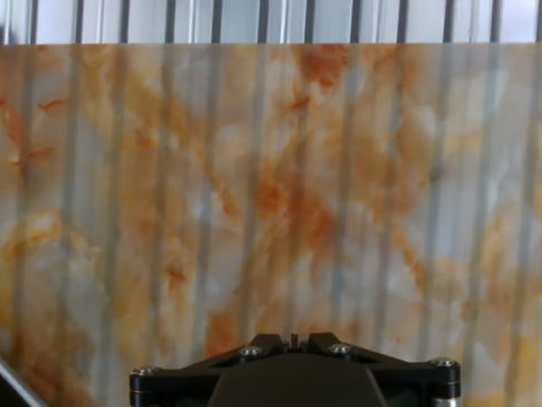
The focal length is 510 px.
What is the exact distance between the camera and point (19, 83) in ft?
1.509

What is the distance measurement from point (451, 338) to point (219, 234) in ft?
0.738

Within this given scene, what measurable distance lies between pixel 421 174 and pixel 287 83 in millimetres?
143

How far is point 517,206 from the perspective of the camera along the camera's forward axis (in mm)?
438

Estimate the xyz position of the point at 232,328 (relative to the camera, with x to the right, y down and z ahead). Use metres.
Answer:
(-0.035, 0.111, 0.454)

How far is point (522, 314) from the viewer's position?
440 mm

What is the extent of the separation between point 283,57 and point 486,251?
24.6 centimetres

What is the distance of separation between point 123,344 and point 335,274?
0.199 metres

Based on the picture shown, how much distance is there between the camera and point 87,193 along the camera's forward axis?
1.506 ft

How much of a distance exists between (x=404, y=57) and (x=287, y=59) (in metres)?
0.102

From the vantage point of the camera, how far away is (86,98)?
45.7 centimetres

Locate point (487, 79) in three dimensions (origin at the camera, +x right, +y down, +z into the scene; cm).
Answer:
(18.8, -10.7, 43.7)

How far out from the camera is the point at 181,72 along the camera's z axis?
45.2 centimetres

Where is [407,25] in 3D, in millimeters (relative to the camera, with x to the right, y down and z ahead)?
(118, -154, 440)

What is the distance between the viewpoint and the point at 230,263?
45.3cm

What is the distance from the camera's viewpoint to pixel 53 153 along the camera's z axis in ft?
1.508

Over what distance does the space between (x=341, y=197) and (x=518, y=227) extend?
15.8cm

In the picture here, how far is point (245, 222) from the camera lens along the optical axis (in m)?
0.452
